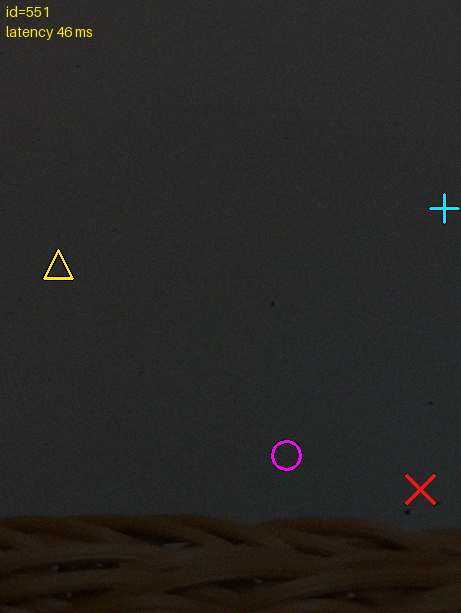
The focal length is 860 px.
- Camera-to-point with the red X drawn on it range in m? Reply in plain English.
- It's 0.305 metres away.
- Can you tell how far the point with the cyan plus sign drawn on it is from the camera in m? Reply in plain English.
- The camera is 0.274 metres from the point with the cyan plus sign drawn on it.
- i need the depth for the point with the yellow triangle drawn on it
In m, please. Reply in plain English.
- 0.264 metres.
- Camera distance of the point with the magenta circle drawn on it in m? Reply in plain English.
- Somewhere near 0.294 metres.
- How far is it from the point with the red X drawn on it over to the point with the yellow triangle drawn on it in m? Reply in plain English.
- That's roughly 0.147 metres.
